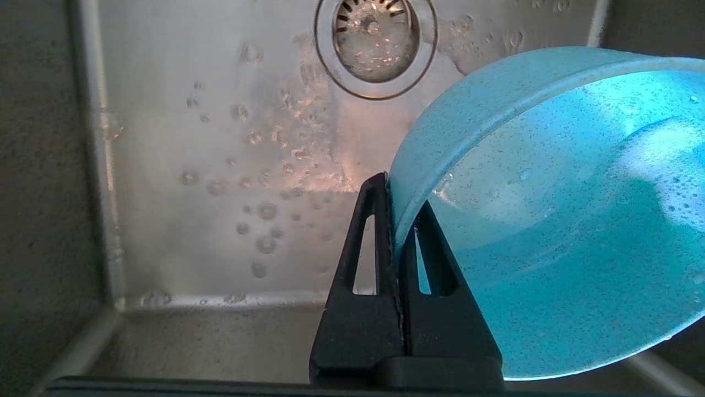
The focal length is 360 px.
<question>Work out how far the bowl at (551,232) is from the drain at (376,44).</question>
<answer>Close to 0.237 metres.</answer>
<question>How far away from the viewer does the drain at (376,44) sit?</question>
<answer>It's about 0.337 metres away.</answer>
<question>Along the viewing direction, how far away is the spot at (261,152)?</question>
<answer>Estimated at 0.336 metres.</answer>
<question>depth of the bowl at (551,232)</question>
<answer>Looks like 0.186 metres.</answer>
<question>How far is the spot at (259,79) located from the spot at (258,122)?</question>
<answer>Just about 0.037 metres.</answer>
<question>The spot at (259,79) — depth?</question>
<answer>The camera is 0.320 metres from the spot at (259,79).</answer>
